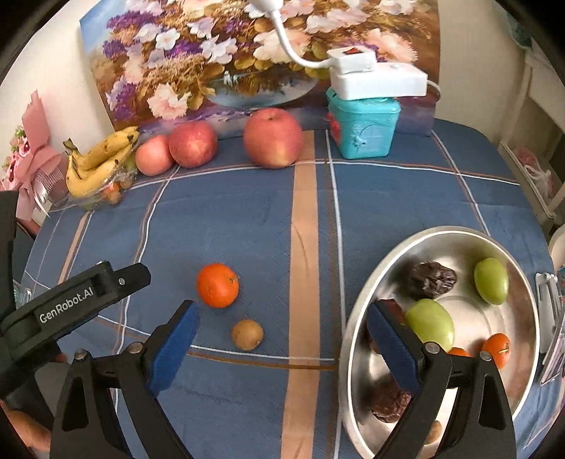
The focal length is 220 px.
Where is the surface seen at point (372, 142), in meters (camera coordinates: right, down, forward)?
(0.113, -0.124, 0.232)

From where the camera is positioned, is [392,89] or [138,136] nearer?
[392,89]

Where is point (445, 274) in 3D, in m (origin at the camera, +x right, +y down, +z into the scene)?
(0.137, 0.027, 0.141)

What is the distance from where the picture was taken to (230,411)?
139 millimetres

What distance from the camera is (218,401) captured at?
5.68 inches

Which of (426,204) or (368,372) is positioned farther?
(426,204)

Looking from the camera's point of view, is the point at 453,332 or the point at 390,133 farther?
the point at 390,133

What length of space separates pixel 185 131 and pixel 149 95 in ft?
0.408

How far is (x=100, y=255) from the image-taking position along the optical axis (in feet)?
0.804

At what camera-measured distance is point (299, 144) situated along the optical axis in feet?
0.797

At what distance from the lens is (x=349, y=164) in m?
0.250

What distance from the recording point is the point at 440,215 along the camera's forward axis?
0.641ft

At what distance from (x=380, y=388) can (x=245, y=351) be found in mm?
113

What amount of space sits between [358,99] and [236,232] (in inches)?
7.87

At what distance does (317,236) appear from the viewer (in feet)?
0.660

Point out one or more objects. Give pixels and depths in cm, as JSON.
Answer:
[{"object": "teal box", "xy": [363, 132], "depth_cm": 21.9}, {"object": "small brown fruit", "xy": [247, 335], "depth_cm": 15.3}, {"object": "blue plaid tablecloth", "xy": [247, 225], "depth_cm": 22.1}, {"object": "steel bowl", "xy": [356, 317], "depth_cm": 13.7}, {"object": "tangerine", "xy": [217, 284], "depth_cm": 16.6}, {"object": "flower painting", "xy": [218, 63], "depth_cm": 22.1}]

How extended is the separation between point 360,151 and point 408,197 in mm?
84

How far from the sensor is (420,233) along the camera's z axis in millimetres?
159
